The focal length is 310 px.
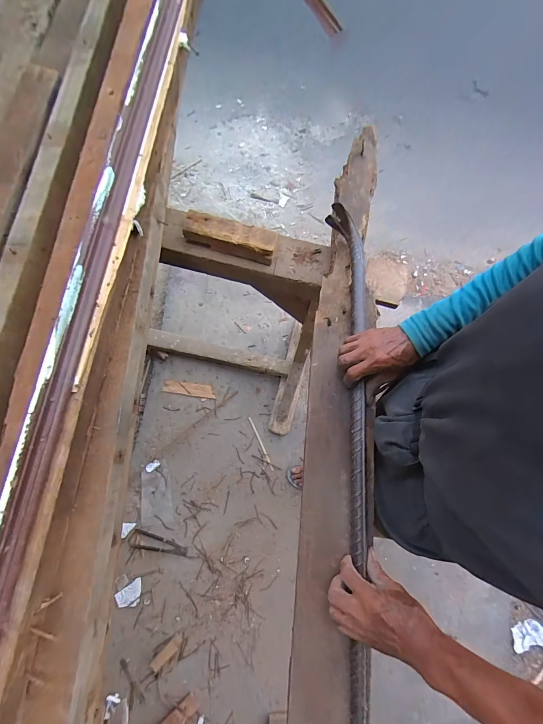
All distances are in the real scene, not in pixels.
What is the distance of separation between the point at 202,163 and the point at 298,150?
1.893ft

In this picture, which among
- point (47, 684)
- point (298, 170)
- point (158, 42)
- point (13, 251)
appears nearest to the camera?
point (47, 684)

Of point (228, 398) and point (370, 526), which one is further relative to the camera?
point (228, 398)

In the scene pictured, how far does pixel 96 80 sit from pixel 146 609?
1496mm

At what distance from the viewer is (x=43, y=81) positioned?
0.649 m

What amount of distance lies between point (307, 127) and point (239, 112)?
1.366ft

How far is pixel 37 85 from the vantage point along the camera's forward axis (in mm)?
643

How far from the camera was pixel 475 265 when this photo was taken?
1.730m

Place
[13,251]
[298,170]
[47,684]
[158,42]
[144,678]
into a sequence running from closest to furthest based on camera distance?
1. [47,684]
2. [13,251]
3. [158,42]
4. [144,678]
5. [298,170]

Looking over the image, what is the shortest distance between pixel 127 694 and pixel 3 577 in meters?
1.156

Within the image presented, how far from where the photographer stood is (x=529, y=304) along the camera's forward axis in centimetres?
23.4

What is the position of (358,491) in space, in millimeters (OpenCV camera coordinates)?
(136, 204, 458)

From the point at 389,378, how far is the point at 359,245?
266 mm

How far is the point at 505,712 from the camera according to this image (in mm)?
254

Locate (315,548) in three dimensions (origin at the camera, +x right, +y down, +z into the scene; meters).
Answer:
(0.069, 0.293, 0.449)

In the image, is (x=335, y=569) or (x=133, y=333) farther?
(x=133, y=333)

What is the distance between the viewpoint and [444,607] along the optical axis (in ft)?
3.429

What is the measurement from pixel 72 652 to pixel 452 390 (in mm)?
576

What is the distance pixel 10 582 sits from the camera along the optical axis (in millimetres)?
348

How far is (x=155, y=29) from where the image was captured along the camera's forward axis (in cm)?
66.0

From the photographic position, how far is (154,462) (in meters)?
1.256

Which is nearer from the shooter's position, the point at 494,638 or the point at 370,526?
the point at 370,526

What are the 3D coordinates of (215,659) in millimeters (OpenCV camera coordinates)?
(-203, 1088, 1009)
